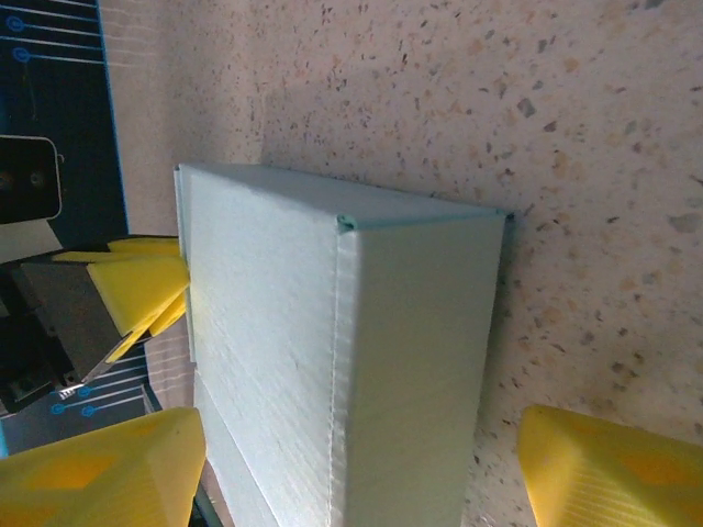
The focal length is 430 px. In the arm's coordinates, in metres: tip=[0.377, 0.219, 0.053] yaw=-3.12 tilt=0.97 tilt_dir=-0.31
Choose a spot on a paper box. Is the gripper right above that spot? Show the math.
Paper box: at (341, 302)
Going straight down, the gripper lands at: (359, 427)
Error right in the picture ≈ 0.001 m
Error up in the picture ≈ 0.029 m
Picture right, in the arm's axes = (cos(yaw), sin(yaw)) = (cos(-3.12), sin(-3.12)) = (-1.000, -0.022)
Picture up, in the arm's axes = (-sin(yaw), cos(yaw)) = (0.022, -1.000)
Move = error right * picture right + error up * picture up = 0.001 * (-1.000, -0.022) + 0.029 * (0.022, -1.000) = (0.000, -0.029) m
Goal = tip + move = (0.377, 0.219) + (0.000, -0.029) = (0.377, 0.190) m
Distance to move = sqrt(0.000^2 + (-0.029)^2) = 0.029 m
Lined up (within 0.02 m)? 0.029 >= 0.02, so no
